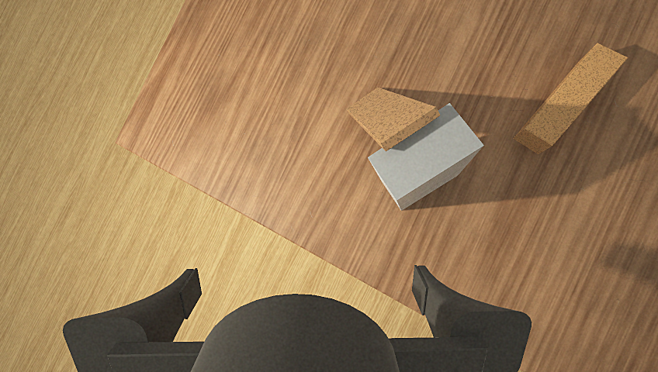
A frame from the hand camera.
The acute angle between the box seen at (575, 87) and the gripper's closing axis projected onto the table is 48°.
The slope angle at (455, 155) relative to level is 0°.
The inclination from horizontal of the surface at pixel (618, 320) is 0°.
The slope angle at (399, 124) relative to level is 52°.
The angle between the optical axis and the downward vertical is 17°.
